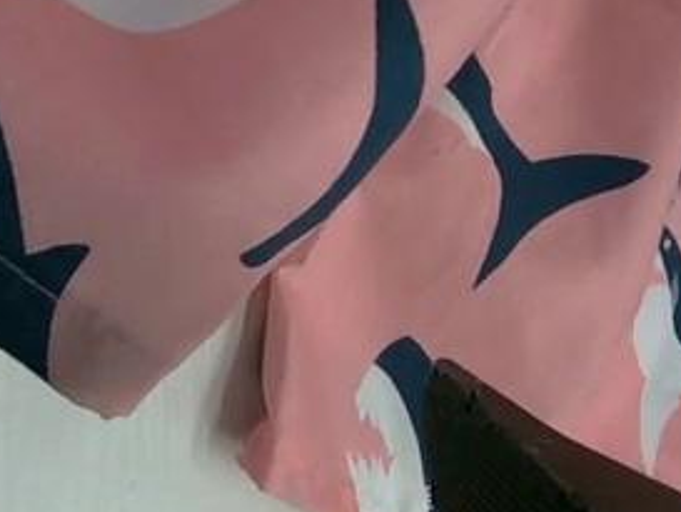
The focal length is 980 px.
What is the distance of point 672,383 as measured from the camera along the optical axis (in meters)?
0.388

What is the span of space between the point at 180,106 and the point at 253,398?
0.106 meters

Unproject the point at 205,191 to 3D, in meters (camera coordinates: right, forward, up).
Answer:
(-0.019, 0.134, 0.009)

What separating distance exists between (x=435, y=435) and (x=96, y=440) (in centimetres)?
8.3

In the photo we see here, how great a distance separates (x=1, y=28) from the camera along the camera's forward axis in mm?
133

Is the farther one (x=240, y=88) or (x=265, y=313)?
(x=265, y=313)

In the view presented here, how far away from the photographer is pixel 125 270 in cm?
12.8

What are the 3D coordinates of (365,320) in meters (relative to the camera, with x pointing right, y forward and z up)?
(0.005, 0.231, -0.015)

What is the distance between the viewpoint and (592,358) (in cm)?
25.1

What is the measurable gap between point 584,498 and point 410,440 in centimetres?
16.4

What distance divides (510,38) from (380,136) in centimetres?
8.0

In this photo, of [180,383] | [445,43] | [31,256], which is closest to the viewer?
[31,256]

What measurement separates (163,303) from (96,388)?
0.015m

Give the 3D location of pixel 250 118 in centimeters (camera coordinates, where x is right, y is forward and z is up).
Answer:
(-1.3, 14.1, 2.0)

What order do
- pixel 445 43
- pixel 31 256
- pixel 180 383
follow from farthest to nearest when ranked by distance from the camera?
pixel 180 383
pixel 445 43
pixel 31 256

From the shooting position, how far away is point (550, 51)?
0.229 meters

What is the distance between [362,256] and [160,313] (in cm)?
9.7

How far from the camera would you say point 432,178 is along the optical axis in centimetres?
22.2

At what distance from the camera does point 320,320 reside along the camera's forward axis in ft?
0.720

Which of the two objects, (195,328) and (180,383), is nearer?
(195,328)

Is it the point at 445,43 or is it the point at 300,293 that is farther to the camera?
the point at 300,293

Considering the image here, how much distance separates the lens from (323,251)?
21.5 cm

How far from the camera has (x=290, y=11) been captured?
0.150 m
